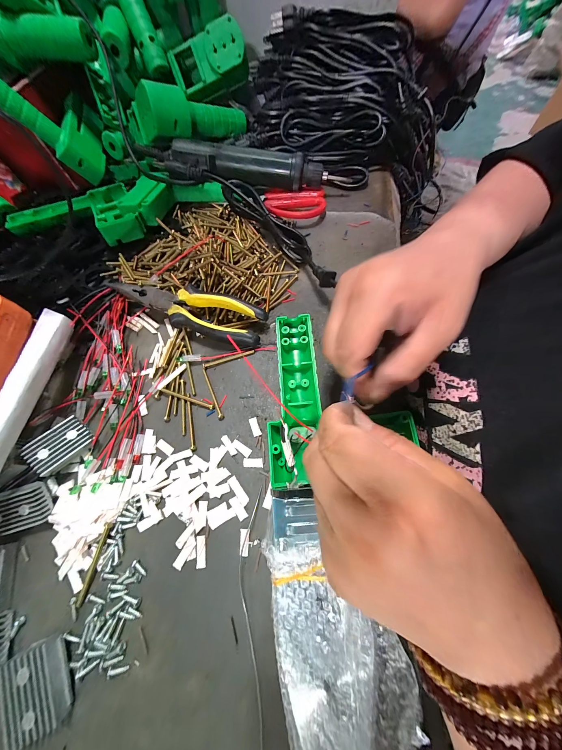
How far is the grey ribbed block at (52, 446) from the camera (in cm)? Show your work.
Opposite edges: (28, 466), (87, 427)
Real size ≈ 6.4 cm
Apparent size = √((87 - 28)² + (466 - 427)²) = 71 px
Focal length ≈ 240 px
Distance = focal length · real size / apparent size = 240 · 6.4 / 71 = 21.6 cm
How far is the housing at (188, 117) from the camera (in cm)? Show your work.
Opposite edges: (136, 120), (244, 112)
Real size ≈ 15.8 cm
Apparent size = √((244 - 136)² + (120 - 112)²) = 108 px
Distance = focal length · real size / apparent size = 240 · 15.8 / 108 = 35.1 cm
